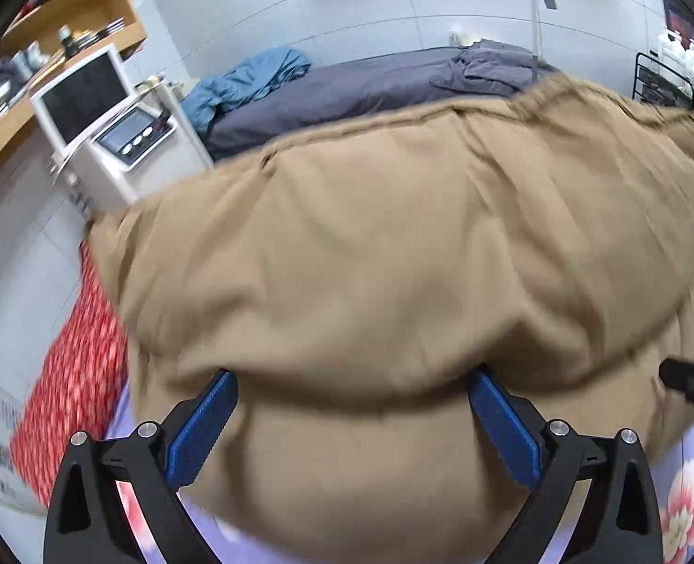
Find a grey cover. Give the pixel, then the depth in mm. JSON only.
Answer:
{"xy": [335, 97], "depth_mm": 802}

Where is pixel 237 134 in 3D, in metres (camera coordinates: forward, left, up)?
(1.002, 0.448, 0.600)

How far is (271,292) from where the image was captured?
0.11 meters

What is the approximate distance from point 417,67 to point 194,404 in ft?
3.45

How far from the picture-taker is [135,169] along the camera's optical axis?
0.61m

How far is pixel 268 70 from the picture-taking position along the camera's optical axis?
1097mm

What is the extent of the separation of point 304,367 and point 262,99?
1.33 meters

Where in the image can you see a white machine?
(115,125)

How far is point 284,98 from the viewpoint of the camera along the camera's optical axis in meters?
0.97

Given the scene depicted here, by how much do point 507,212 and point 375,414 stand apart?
0.317 ft

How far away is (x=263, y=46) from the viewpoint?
4.036 feet

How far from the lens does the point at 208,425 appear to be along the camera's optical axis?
0.271 feet

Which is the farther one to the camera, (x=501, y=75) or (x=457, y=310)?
(x=501, y=75)

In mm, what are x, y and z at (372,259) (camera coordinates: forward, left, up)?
(102, -9, 8)

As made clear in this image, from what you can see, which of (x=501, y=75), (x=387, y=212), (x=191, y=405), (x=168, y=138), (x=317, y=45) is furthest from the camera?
(x=317, y=45)

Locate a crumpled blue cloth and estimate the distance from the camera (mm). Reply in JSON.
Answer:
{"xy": [255, 78], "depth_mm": 1089}

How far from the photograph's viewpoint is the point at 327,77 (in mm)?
1020

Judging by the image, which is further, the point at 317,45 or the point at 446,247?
the point at 317,45

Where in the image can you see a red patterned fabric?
(73, 364)

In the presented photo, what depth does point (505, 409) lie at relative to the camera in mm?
75

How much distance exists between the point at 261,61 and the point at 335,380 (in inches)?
63.24
